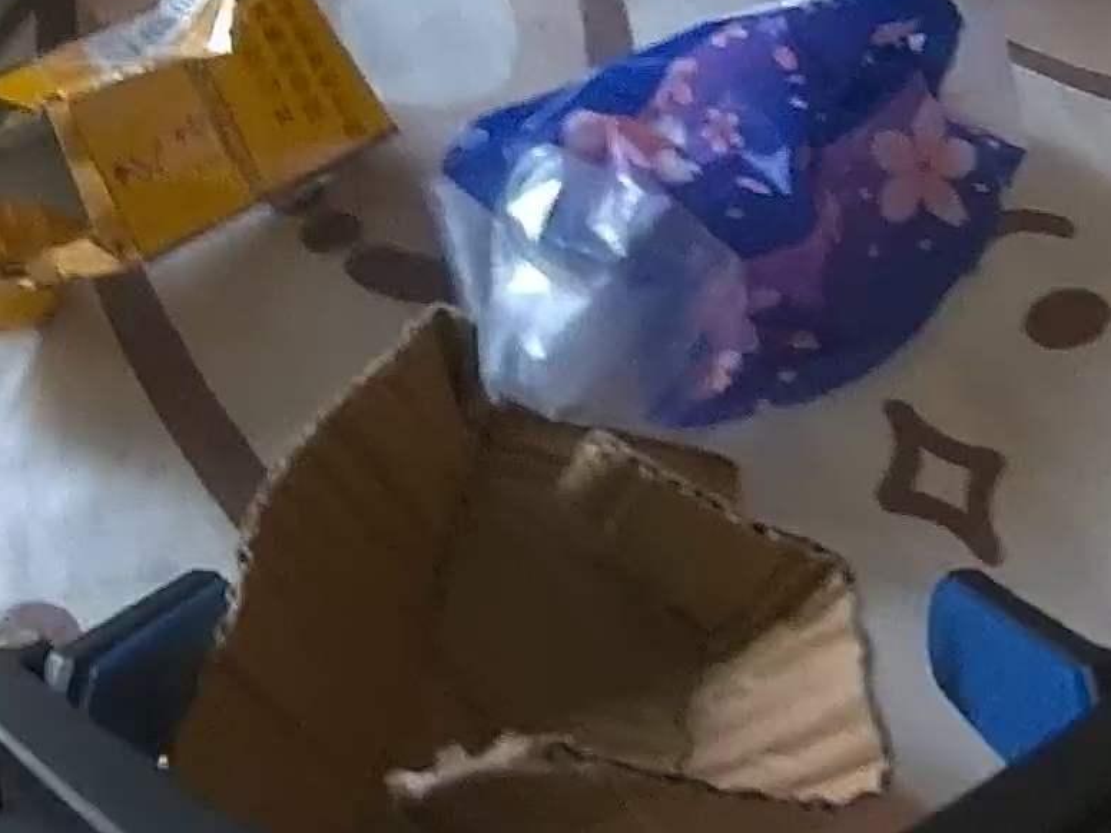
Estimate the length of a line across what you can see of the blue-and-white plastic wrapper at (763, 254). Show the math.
Physical size ≈ 7.1 cm
Opposite edges: (671, 37), (821, 392)
Size in the image = √((821 − 671)² + (392 − 37)²) = 385 px
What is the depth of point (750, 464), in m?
0.189
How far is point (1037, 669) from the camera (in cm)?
9.6
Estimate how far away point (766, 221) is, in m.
0.176
